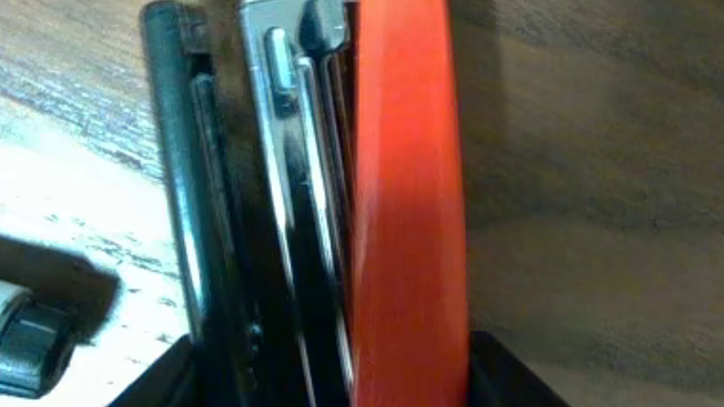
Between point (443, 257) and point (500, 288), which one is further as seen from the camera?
point (500, 288)

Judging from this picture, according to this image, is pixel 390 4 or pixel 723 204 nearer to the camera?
pixel 390 4

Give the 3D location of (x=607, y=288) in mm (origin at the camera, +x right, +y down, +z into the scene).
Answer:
(40, 14, 104)

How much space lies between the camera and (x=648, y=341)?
10.7 cm

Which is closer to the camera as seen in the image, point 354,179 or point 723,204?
point 354,179

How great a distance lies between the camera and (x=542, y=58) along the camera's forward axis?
3.79 inches

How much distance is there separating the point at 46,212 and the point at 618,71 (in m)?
0.093

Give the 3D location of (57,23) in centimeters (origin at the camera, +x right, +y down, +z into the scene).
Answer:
(-4.7, -2.8, 9.1)

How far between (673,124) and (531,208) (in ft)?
0.086

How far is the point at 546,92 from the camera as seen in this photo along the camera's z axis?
0.319 feet

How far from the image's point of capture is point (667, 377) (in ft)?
0.358

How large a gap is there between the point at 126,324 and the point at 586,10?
0.089 meters

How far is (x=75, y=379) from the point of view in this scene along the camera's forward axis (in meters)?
0.101

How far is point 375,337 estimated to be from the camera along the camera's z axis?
8.1 cm

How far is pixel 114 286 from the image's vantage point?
9.9cm

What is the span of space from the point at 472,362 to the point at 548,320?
0.076 feet

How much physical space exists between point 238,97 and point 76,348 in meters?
0.049

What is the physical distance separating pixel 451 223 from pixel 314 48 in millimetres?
31

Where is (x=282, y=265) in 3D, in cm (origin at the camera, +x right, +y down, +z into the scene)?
(-1.2, 0.9, 9.4)

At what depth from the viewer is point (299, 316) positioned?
9.0 cm

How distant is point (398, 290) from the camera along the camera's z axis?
0.265ft
